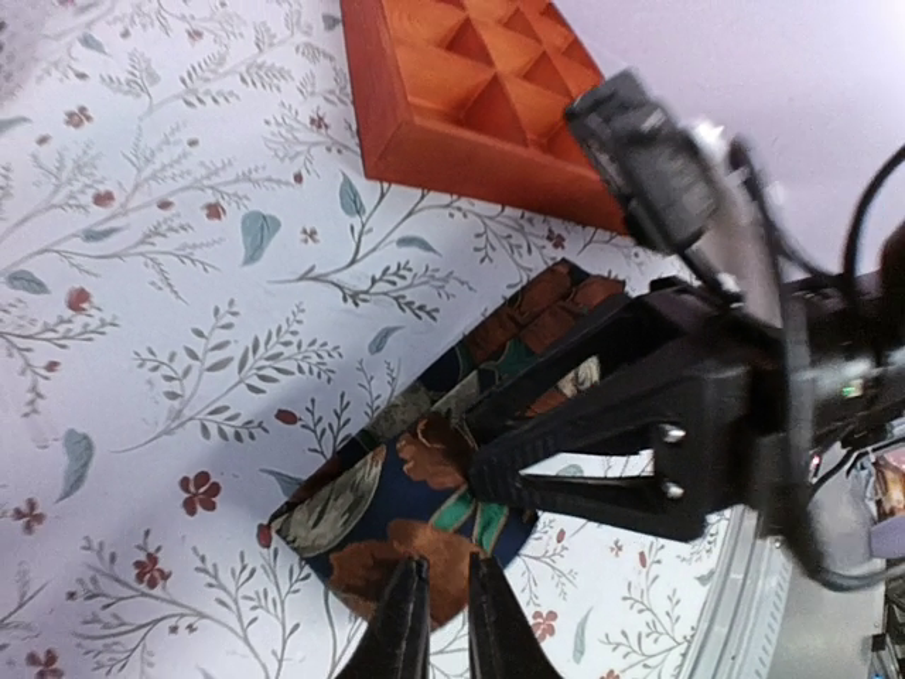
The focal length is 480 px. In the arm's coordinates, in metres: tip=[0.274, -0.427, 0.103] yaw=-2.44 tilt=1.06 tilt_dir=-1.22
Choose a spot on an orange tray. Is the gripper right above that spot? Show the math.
Orange tray: pixel (463, 84)
Where the gripper would land: (369, 576)
Offset right in the image ≈ 0.047 m
Offset up in the image ≈ 0.306 m
Image right, in the arm's axes = (cos(yaw), sin(yaw)) = (cos(-2.44), sin(-2.44)) = (-0.764, -0.645)
Image up, in the arm's axes = (-sin(yaw), cos(yaw)) = (0.645, -0.764)
Move = offset right * image right + offset up * image up = 0.047 * (-0.764, -0.645) + 0.306 * (0.645, -0.764) = (0.161, -0.264) m
New position = tip + move = (0.274, -0.427) + (0.161, -0.264) = (0.435, -0.691) m
Distance to move = sqrt(0.161^2 + (-0.264)^2) = 0.309 m
Lined up (within 0.02 m)? 0.309 >= 0.02, so no
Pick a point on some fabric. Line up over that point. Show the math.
Fabric: pixel (388, 501)
Where the gripper would land: (369, 576)
Offset right in the image ≈ 0.002 m
Offset up in the image ≈ 0.023 m
Image right, in the arm's axes = (cos(yaw), sin(yaw)) = (cos(-2.44), sin(-2.44)) = (-0.764, -0.645)
Image up, in the arm's axes = (-sin(yaw), cos(yaw)) = (0.645, -0.764)
Move = offset right * image right + offset up * image up = 0.002 * (-0.764, -0.645) + 0.023 * (0.645, -0.764) = (0.013, -0.019) m
New position = tip + move = (0.274, -0.427) + (0.013, -0.019) = (0.287, -0.446) m
Distance to move = sqrt(0.013^2 + (-0.019)^2) = 0.023 m
Lined up to begin with (within 0.02 m)? 0.023 >= 0.02, so no
